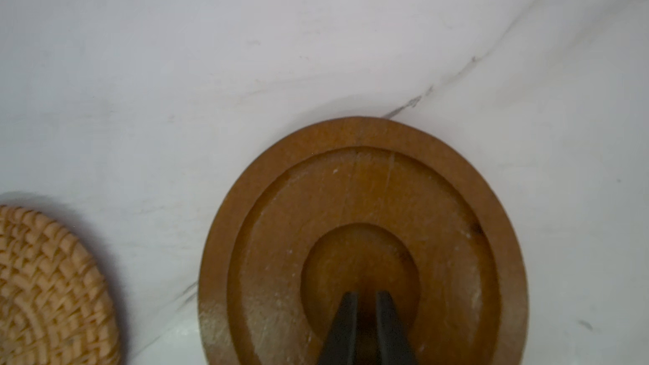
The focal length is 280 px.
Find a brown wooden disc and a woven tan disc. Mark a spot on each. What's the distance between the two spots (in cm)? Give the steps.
Brown wooden disc: pixel (359, 208), depth ≈ 9.7 cm
Woven tan disc: pixel (44, 319), depth ≈ 10.2 cm
Gap across the image ≈ 12.0 cm
Depth gap = 10.2 − 9.7 = 0.5 cm
Straight-line distance = √(gap across the image² + depth gap²) = √(12.0² + 0.5²) = 12.0 cm
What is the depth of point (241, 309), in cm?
9.4
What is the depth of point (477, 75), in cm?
10.6
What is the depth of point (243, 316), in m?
0.094
